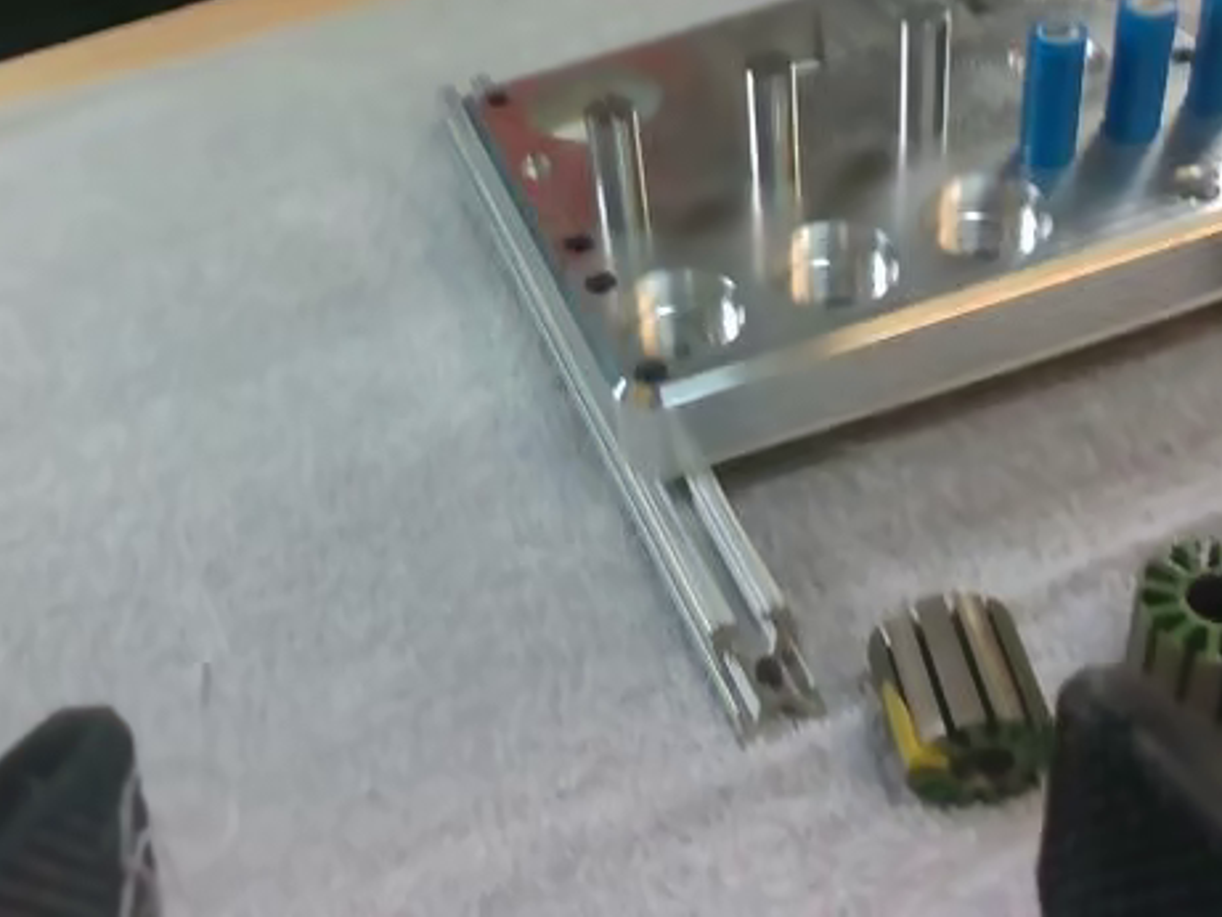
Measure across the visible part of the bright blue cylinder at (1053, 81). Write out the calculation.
True size ≈ 4.7 cm
Edge pixels: (1046, 169), (1059, 21)
Apparent size = √((1059 - 1046)² + (169 - 21)²) = 149 px
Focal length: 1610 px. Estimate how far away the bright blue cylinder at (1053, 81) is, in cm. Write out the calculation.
Depth = focal length · true size / apparent size = 1610 · 4.7 / 149 = 50.8 cm
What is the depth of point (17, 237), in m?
0.652
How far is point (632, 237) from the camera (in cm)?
51.0
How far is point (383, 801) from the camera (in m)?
0.434
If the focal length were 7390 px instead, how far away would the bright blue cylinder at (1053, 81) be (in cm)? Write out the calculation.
Depth = focal length · true size / apparent size = 7390 · 4.7 / 149 = 233.1 cm
